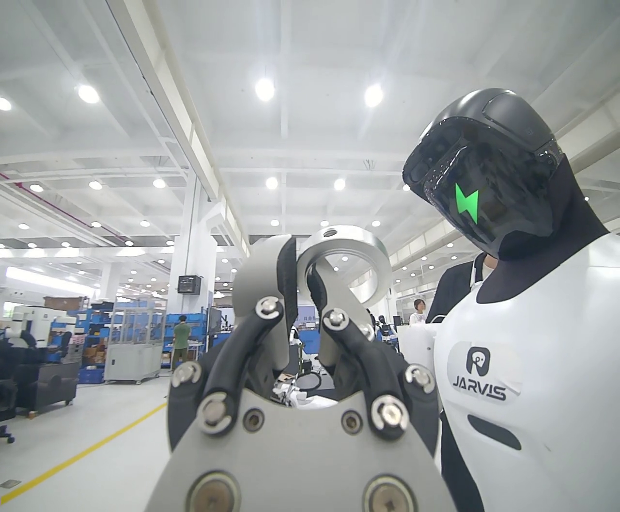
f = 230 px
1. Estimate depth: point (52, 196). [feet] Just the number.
18.4
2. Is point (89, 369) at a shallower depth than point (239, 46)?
nope
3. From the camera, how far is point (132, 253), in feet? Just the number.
23.9
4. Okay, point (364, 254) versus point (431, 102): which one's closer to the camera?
point (364, 254)
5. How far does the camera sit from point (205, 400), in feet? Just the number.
0.2
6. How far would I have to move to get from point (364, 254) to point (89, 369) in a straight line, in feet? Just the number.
23.4
